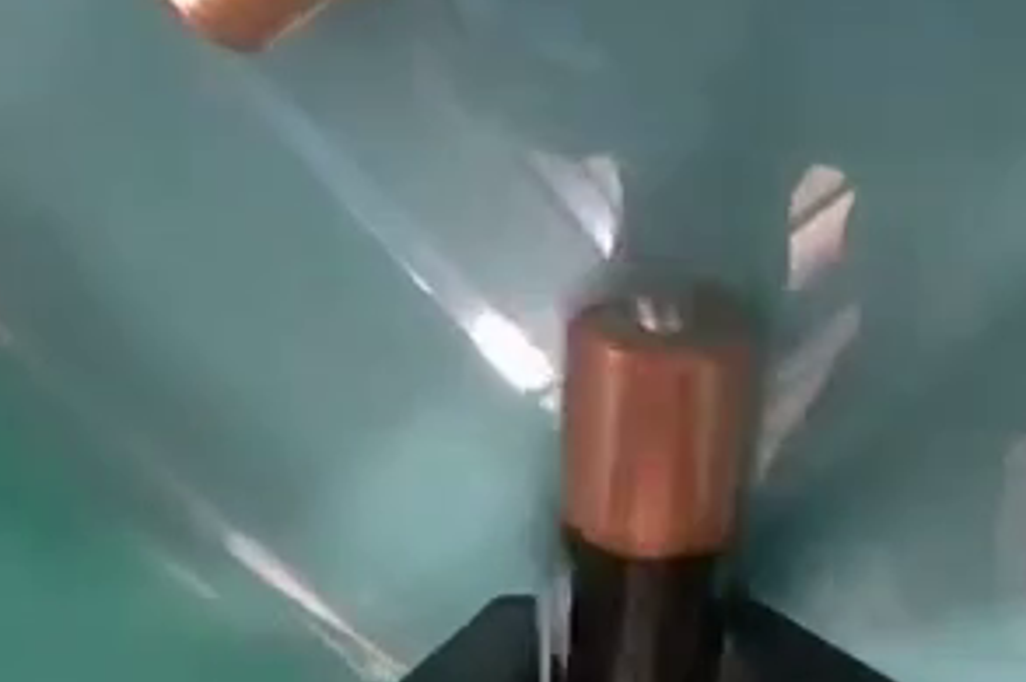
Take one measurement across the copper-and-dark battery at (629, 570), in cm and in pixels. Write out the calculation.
Actual size ~ 1.3 cm
Edge pixels: (568, 567), (719, 575)
Size in pixels = sqrt((719 - 568)**2 + (575 - 567)**2) = 151 px
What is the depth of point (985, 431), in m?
0.09
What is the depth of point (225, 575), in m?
0.12
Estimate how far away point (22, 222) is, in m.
0.10
